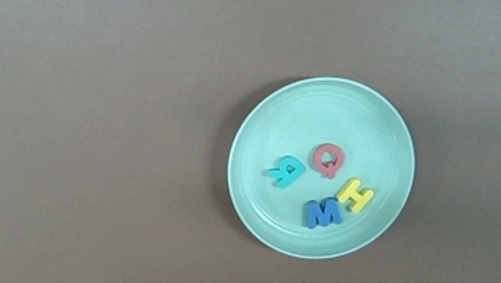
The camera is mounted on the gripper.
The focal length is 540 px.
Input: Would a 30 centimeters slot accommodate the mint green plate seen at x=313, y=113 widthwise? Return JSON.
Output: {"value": true}
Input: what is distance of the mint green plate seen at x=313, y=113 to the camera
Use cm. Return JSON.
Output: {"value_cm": 57.7}
